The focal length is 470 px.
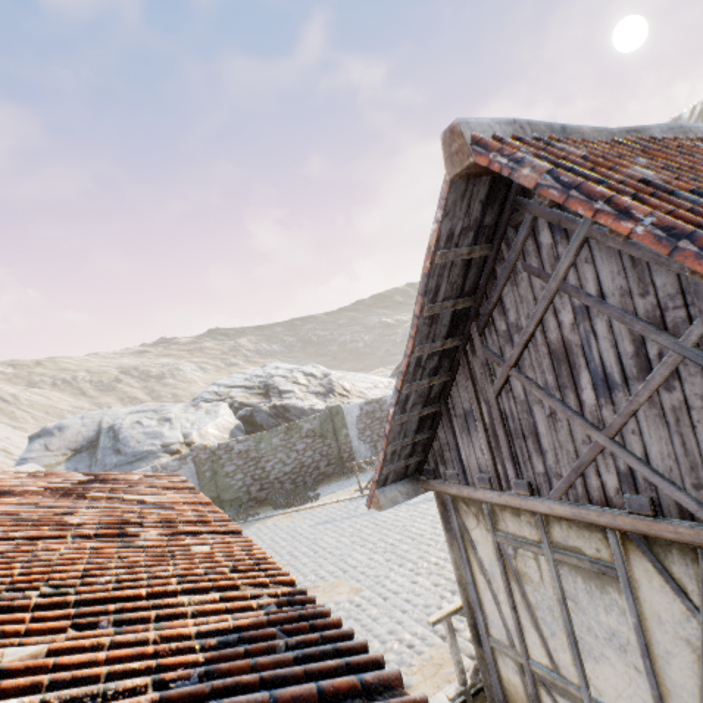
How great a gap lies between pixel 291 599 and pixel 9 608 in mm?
1769

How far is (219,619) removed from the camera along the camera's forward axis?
301 centimetres

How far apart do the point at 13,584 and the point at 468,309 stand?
4164 millimetres

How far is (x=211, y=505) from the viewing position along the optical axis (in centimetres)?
753

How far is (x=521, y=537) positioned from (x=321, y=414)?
17810 millimetres

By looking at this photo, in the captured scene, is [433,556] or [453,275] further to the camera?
[433,556]

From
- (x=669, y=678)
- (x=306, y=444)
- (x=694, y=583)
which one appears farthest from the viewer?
(x=306, y=444)

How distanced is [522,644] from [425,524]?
801cm

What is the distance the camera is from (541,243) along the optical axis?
3.53 meters

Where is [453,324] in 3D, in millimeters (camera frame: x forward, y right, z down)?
(4339, 960, -252)

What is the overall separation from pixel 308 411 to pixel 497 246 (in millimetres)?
21373

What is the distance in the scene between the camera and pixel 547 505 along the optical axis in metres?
3.97

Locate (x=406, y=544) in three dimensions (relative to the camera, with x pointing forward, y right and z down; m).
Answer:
(11.88, 1.43, 4.90)

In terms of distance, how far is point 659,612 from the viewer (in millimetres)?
3571

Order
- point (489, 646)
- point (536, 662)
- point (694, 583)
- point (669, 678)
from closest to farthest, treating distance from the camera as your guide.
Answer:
point (694, 583) < point (669, 678) < point (536, 662) < point (489, 646)

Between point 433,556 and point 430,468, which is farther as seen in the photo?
point 433,556

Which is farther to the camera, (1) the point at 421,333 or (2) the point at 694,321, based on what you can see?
(1) the point at 421,333

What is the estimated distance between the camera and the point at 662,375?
114 inches

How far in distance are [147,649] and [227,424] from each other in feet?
72.3

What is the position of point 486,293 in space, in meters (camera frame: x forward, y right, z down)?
(4.17, 1.21, -0.52)

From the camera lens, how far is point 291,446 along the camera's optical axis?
70.5ft

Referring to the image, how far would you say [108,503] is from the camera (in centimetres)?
713

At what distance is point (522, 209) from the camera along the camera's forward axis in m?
3.59
